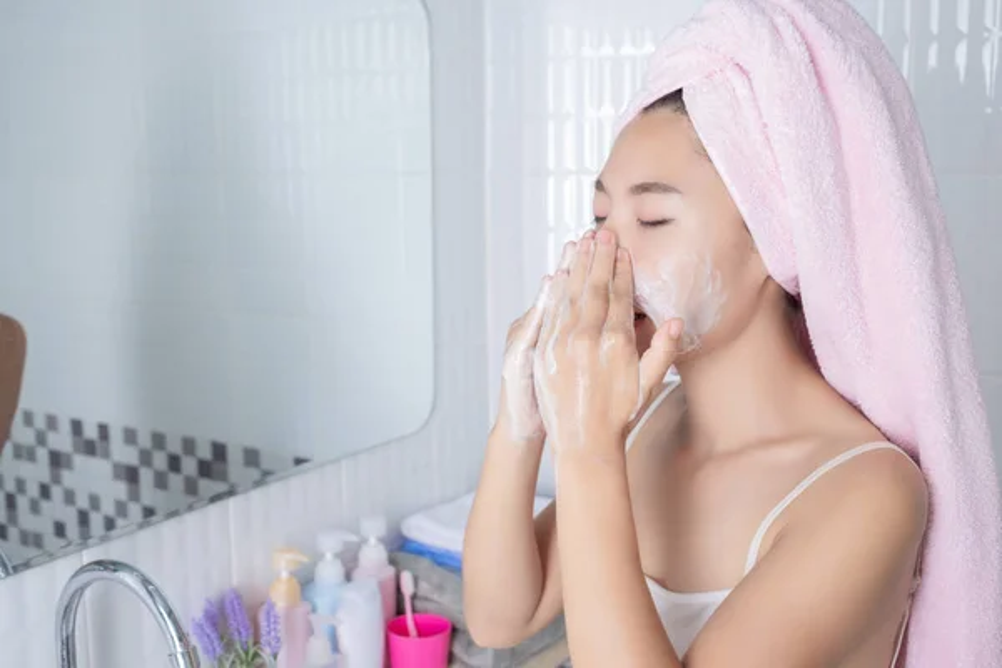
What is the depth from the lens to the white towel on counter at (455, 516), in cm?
161.6
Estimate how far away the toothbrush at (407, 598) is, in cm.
147.8
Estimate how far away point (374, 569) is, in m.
1.498
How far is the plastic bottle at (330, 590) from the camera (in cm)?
142.9
